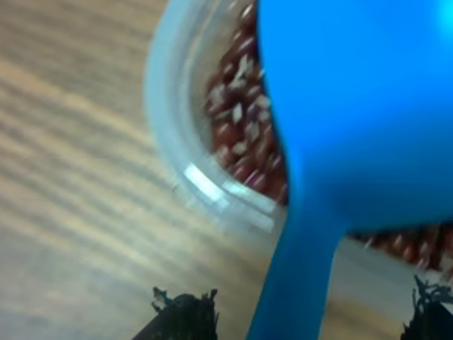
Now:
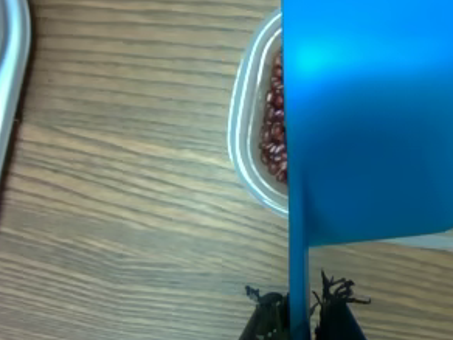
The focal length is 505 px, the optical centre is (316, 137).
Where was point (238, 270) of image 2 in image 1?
[102, 327]
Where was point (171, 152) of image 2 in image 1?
[50, 92]
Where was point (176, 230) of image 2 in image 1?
[11, 227]
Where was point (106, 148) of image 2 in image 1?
out of view
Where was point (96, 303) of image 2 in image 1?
out of view
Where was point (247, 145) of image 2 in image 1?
[187, 65]
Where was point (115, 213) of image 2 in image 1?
out of view
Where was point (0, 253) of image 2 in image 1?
out of view
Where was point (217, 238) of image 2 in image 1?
[83, 259]
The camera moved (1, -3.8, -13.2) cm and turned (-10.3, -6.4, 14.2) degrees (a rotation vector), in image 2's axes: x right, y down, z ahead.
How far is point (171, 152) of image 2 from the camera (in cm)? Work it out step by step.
In image 1: (50, 92)
Lens distortion: small
Corrected for the turn = (50, 92) rotated by (10.3, 6.4, -14.2) degrees = (100, 63)
Disparity in y = 63 - 152 = -89 px
Pixels from centre = 63 - 137 = -74 px
Depth = (focal length × move down - pixels from centre × move ahead) / disparity = (505 × (-3.8) - (-74) × (-13.2)) / (-89) = (-1919 - 976.8) / (-89) = -2895.8 / (-89) = 32.5 cm
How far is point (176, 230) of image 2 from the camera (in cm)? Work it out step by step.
In image 1: (11, 227)
Lens distortion: small
Corrected for the turn = (11, 227) rotated by (10.3, 6.4, -14.2) degrees = (107, 193)
Disparity in x = 107 - 176 = -69 px
Pixels from centre = 107 - 316 = -209 px
Depth = (focal length × move right - pixels from centre × move ahead) / disparity = (505 × 1 - (-209) × (-13.2)) / (-69) = (505 - 2758.8) / (-69) = -2253.8 / (-69) = 32.7 cm
